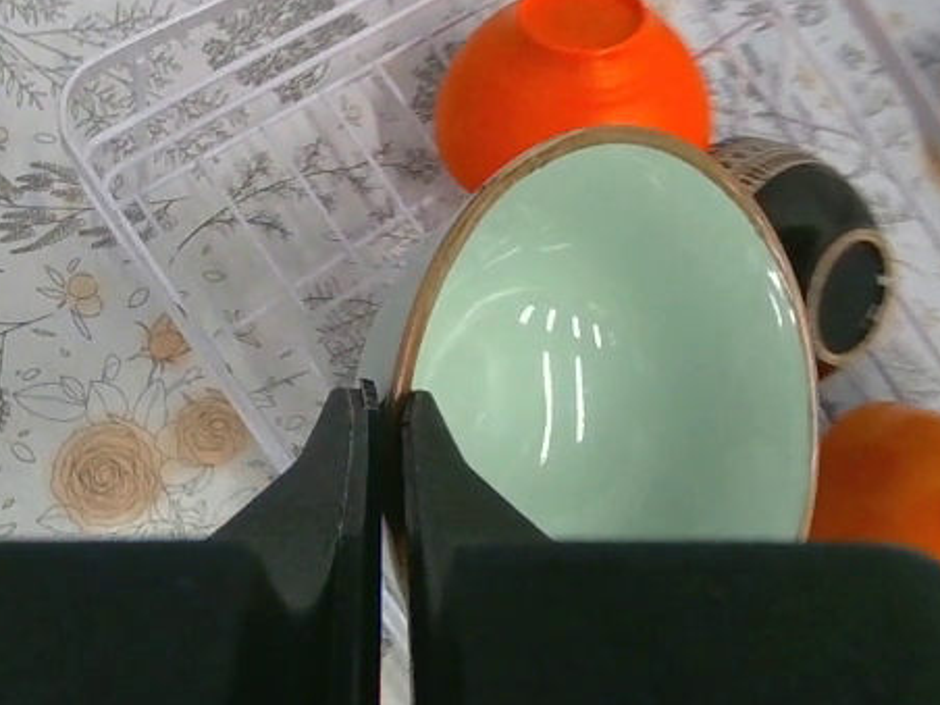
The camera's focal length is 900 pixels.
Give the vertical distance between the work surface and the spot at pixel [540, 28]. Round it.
10 centimetres
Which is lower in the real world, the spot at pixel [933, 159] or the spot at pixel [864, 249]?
the spot at pixel [933, 159]
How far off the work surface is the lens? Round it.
36 centimetres
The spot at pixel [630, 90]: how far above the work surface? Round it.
11 centimetres
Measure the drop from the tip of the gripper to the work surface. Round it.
21 centimetres
